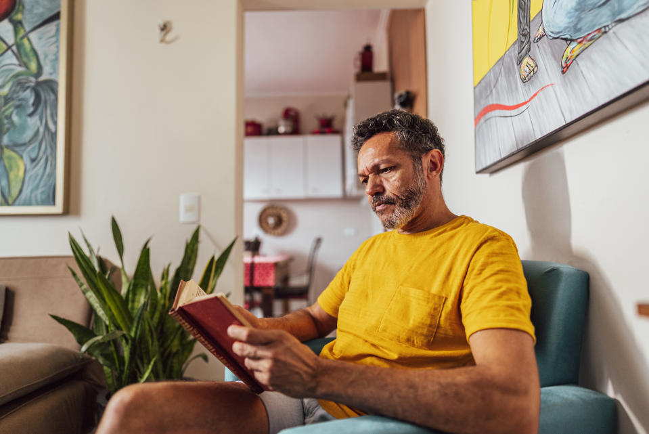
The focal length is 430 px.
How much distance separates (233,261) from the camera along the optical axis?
223cm

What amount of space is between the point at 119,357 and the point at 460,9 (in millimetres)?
2012

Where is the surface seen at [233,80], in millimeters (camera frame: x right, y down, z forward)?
(-482, -723, 2281)

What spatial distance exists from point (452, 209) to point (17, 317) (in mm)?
2010

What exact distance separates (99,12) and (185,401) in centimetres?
222

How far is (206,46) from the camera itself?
230 centimetres

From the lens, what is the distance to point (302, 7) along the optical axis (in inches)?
96.5

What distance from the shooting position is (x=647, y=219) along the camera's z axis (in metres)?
0.77

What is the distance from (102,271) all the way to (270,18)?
306 centimetres

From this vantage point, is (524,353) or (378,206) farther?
(378,206)

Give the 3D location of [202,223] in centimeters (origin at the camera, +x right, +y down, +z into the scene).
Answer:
(-64, 3, 223)

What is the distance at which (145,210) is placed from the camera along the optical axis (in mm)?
2230

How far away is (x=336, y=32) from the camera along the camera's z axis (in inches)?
174

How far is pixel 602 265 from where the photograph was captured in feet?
2.95

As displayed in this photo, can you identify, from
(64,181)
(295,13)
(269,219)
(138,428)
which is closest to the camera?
(138,428)

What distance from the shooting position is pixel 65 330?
189cm

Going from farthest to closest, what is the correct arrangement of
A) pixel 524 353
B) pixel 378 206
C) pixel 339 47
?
pixel 339 47 > pixel 378 206 > pixel 524 353

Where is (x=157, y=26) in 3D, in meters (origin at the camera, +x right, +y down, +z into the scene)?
(-0.90, -1.02, 2.30)

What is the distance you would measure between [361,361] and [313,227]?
498cm

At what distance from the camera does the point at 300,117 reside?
6234 mm

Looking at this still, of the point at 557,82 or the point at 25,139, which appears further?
the point at 25,139

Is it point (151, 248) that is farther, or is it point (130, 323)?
point (151, 248)

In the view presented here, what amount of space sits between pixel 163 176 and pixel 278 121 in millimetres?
4147
